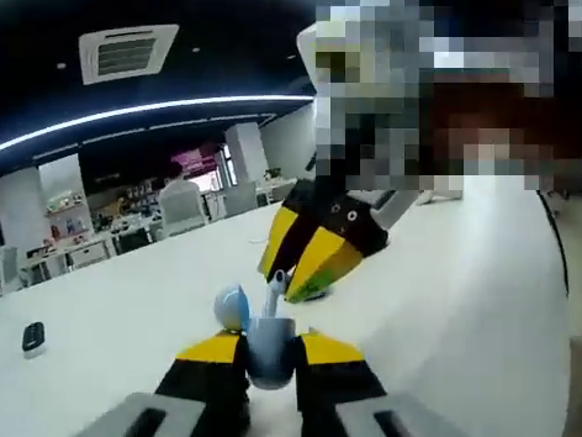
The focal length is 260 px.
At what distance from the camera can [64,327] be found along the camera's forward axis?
10.76 inches

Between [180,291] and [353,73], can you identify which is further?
[180,291]

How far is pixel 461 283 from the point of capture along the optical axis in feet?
0.716

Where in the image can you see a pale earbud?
(274, 296)

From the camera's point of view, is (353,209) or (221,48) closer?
(353,209)

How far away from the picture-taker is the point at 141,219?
3089mm

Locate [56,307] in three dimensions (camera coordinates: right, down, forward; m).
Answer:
(-0.505, 0.204, 0.365)

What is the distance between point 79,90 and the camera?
1.989 metres

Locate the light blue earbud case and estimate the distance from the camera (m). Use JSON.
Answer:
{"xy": [270, 353], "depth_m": 0.100}

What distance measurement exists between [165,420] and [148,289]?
0.449 metres

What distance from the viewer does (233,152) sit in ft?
19.298

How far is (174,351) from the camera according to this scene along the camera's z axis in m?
0.218

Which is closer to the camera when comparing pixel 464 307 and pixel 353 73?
pixel 353 73

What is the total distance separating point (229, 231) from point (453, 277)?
709 millimetres

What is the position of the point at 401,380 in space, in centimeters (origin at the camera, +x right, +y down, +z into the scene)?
(7.5, 10.6, 13.5)

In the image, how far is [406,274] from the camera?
10.87 inches

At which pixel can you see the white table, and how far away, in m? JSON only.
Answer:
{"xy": [449, 306], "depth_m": 0.192}

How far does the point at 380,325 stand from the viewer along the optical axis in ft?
0.665

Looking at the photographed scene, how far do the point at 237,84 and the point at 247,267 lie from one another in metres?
4.129
